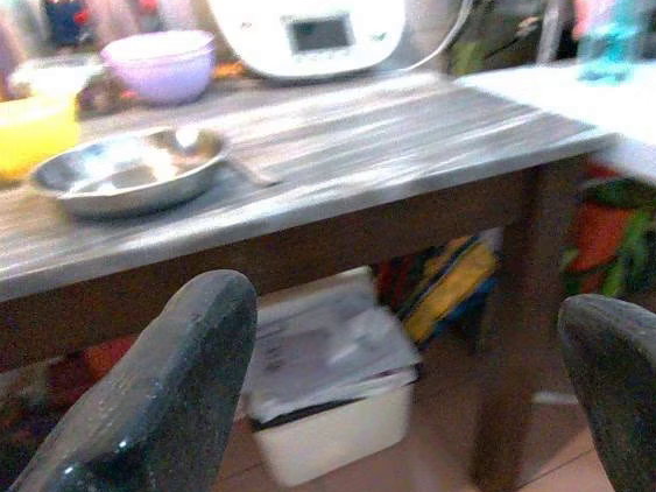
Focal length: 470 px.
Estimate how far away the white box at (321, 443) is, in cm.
92.4
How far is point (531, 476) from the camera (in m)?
0.950
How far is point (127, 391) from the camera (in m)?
0.061
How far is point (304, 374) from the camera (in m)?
0.859
